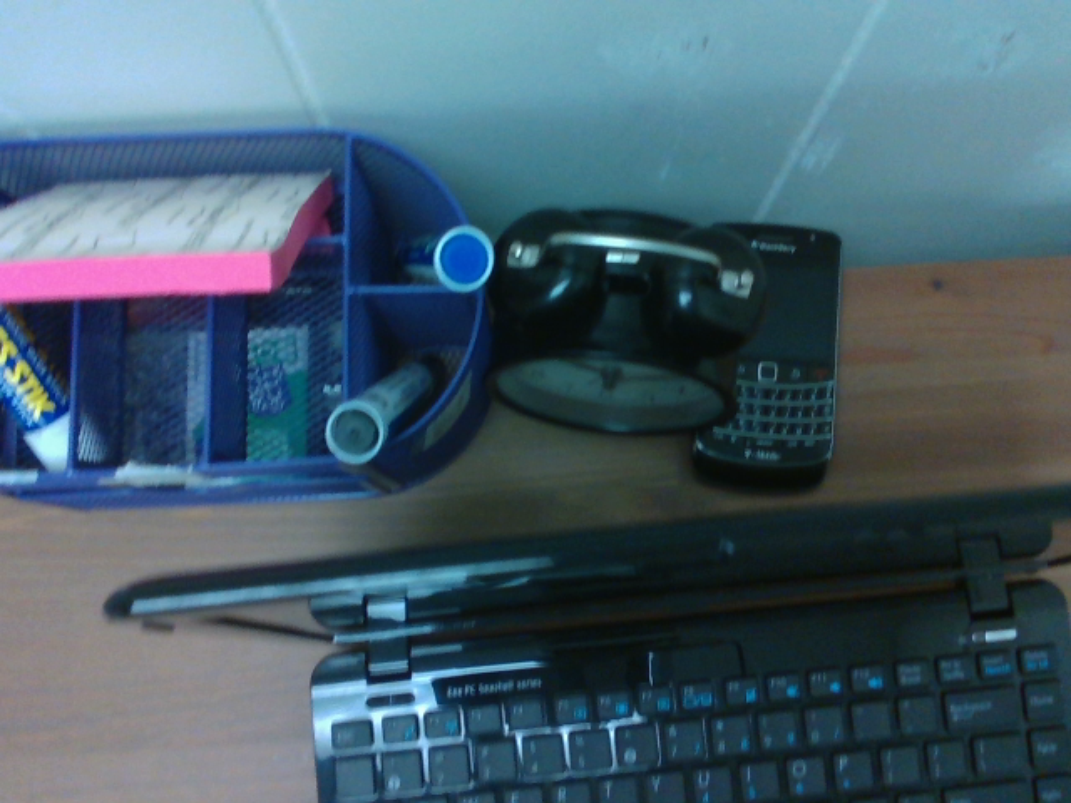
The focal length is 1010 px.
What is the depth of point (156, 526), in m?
0.427
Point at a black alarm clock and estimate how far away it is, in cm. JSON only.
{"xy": [611, 333], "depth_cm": 32.6}
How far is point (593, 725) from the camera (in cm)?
34.7
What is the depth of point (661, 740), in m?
0.346
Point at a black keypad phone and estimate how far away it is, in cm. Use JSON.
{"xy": [772, 362], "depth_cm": 41.2}
